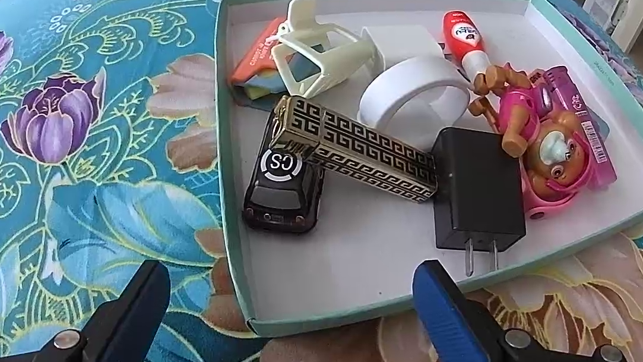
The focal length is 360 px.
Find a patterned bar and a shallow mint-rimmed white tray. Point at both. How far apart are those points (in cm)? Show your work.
Patterned bar: pixel (312, 131), depth: about 14.2 cm
Shallow mint-rimmed white tray: pixel (351, 270), depth: about 15.3 cm
Gap in the image plane: about 6.2 cm
Depth gap = 15.3 - 14.2 = 1.1 cm
Total distance = sqrt(gap in the image plane^2 + depth gap^2) = sqrt(6.2^2 + 1.1^2) = 6.3 cm
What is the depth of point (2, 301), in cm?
13.7
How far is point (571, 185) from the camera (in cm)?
14.4
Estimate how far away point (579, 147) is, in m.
0.14
